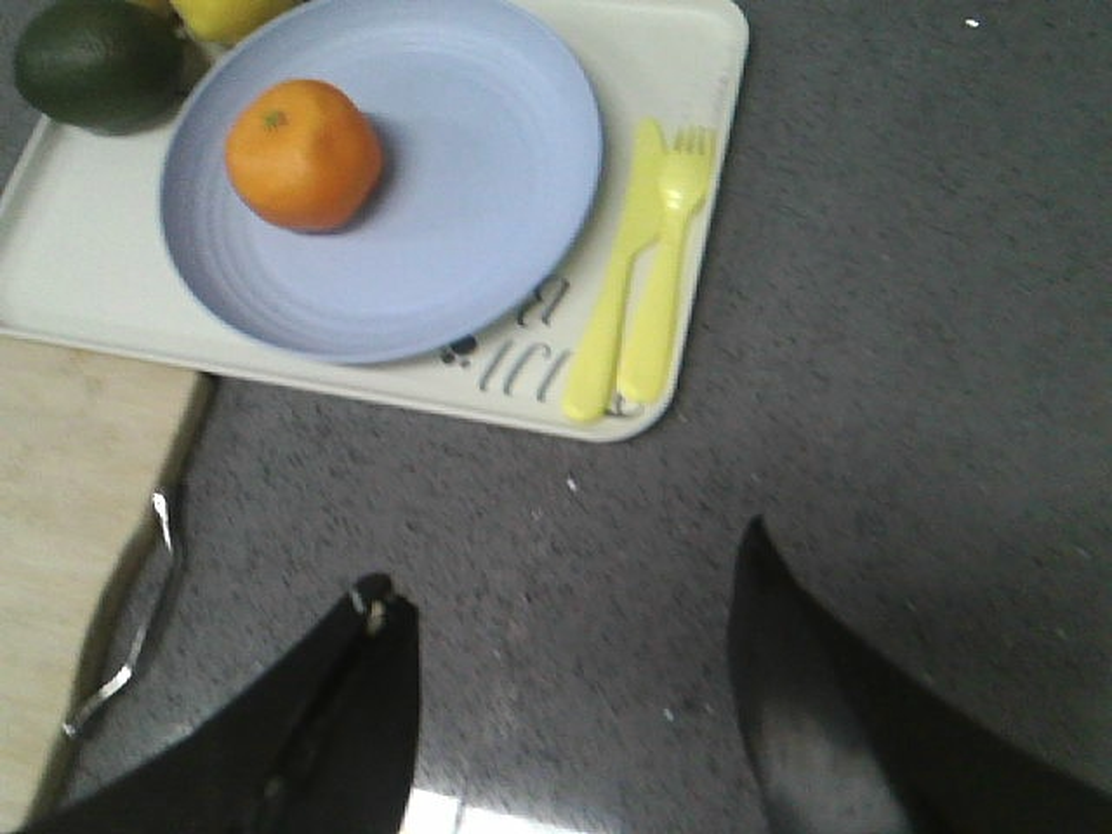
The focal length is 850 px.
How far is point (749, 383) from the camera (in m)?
0.404
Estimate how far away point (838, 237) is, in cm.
42.5
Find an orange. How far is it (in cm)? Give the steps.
Pixel: (303, 152)
Endpoints: (252, 208), (354, 106)
Size in the image = √((354 - 252)² + (208 - 106)²) = 144 px
Actual size ≈ 6.9 cm
Distance = focal length · actual size / size in the image = 850 · 6.9 / 144 = 40.7 cm
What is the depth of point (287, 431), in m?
0.419
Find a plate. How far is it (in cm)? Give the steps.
Pixel: (480, 103)
Endpoints: (162, 181), (596, 181)
Size in the image = 596 - 162 = 434 px
Actual size ≈ 22.5 cm
Distance = focal length · actual size / size in the image = 850 · 22.5 / 434 = 44.1 cm
